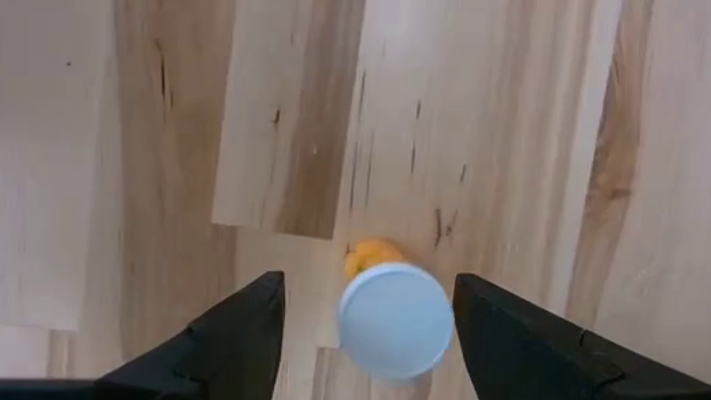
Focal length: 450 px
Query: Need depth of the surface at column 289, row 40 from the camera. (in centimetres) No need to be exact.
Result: 16 centimetres.
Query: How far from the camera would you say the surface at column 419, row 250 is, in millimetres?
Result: 163 millimetres.
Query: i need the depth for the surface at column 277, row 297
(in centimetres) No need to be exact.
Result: 9 centimetres.
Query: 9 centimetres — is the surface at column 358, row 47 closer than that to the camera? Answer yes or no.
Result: No.
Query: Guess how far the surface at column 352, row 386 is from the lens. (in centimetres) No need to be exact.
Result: 17 centimetres.
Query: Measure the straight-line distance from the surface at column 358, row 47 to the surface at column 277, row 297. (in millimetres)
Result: 101 millimetres.
